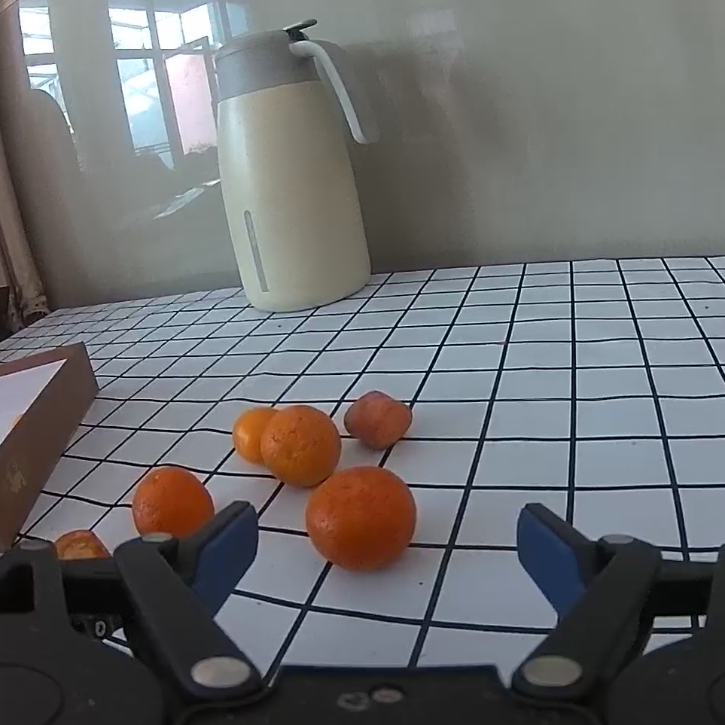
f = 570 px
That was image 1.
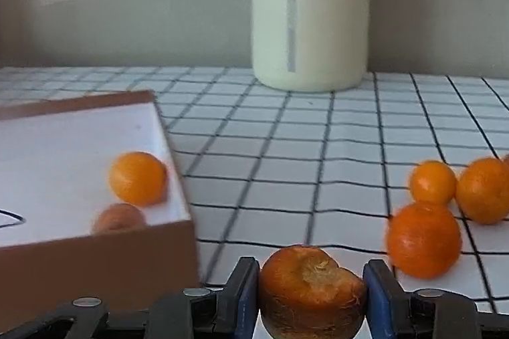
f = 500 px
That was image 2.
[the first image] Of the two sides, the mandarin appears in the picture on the left.
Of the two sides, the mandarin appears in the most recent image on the right.
